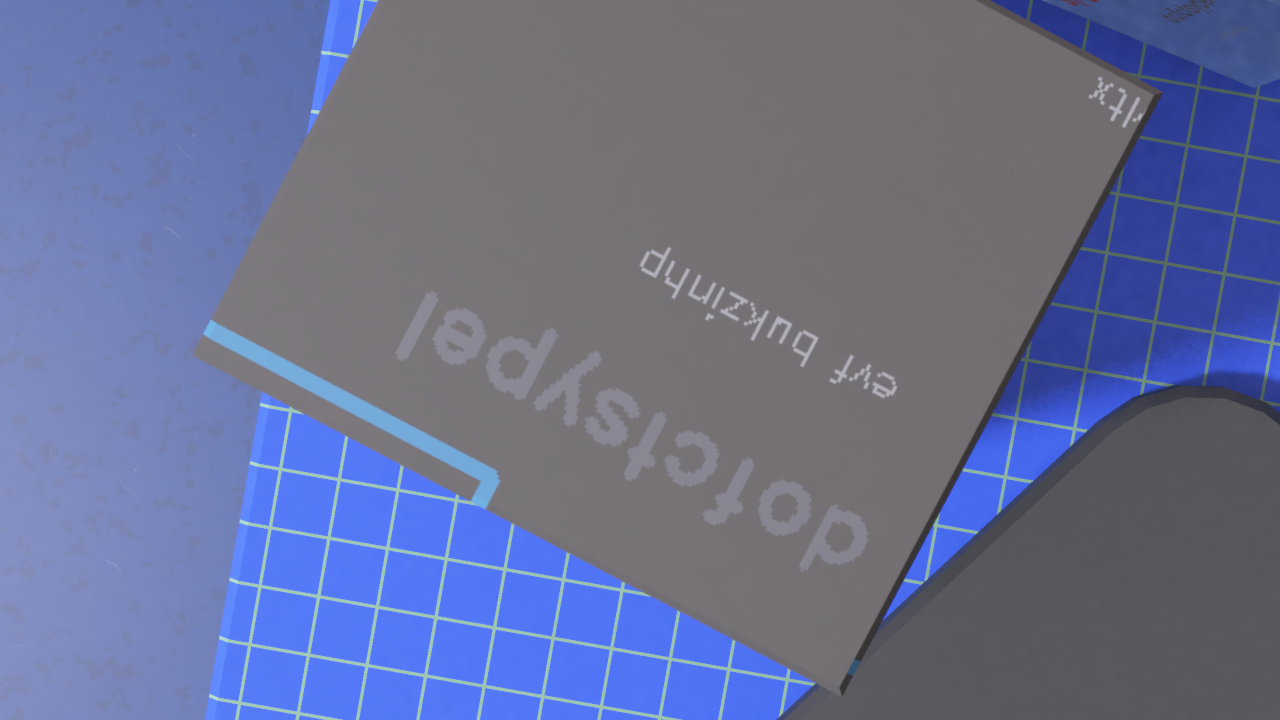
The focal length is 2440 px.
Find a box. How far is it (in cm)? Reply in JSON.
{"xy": [686, 277], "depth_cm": 23.5}
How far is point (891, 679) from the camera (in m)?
0.447
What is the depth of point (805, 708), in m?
0.449
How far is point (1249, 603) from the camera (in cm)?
44.7
